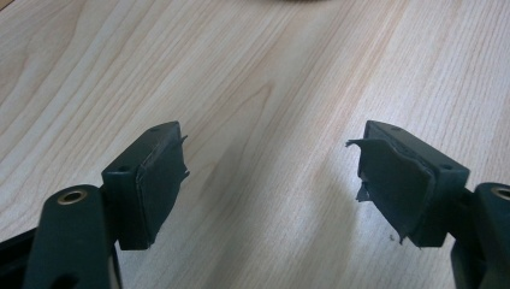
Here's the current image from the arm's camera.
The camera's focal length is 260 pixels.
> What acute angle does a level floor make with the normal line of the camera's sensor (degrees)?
69°
